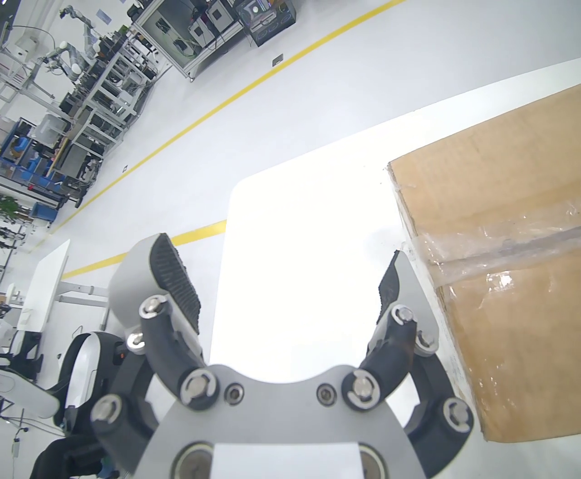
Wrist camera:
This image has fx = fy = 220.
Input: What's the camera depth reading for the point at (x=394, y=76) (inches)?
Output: 46.9 inches
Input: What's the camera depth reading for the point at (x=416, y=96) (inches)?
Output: 42.7 inches
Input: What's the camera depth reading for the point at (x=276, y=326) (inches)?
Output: 16.3 inches
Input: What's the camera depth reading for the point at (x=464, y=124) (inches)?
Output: 13.7 inches
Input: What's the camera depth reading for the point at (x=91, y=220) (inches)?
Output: 128.0 inches
